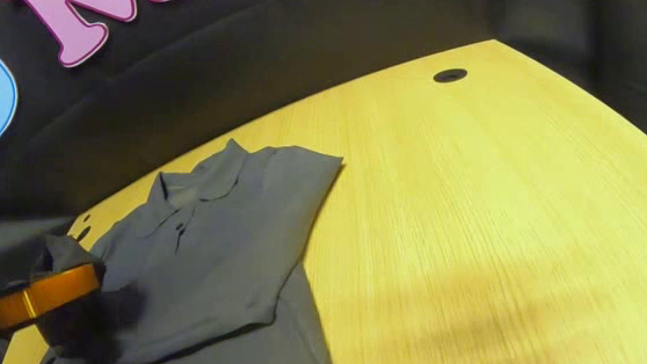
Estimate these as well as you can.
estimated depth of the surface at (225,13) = 53.5 centimeters
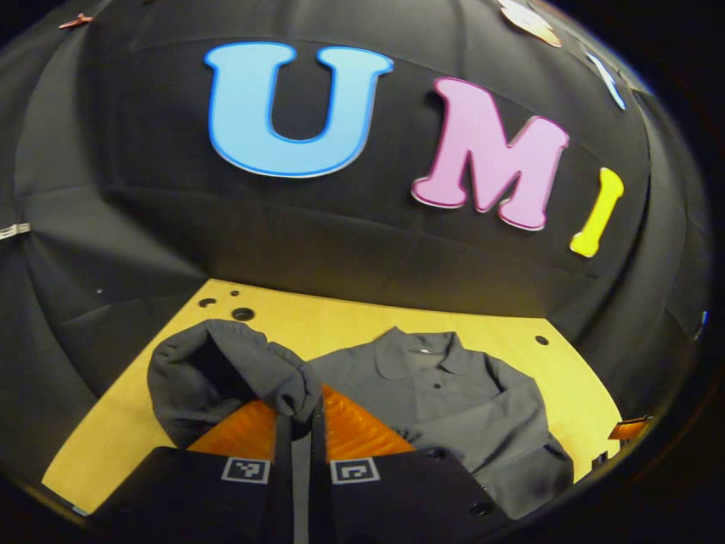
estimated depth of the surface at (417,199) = 50.4 centimeters
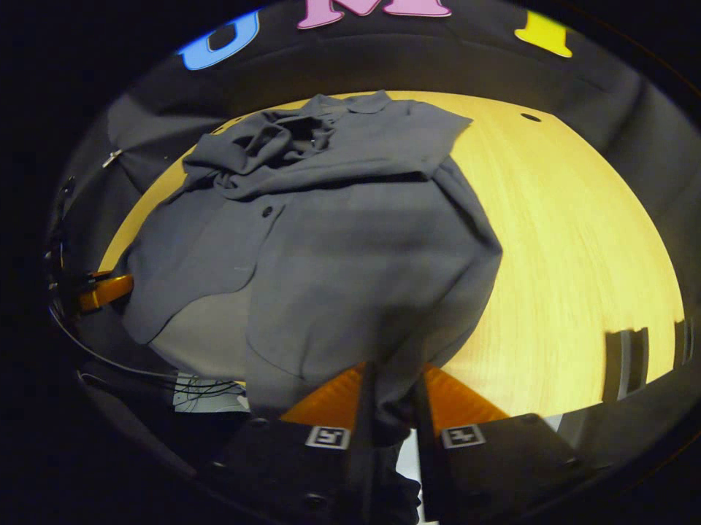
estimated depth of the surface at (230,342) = 16.0 centimeters
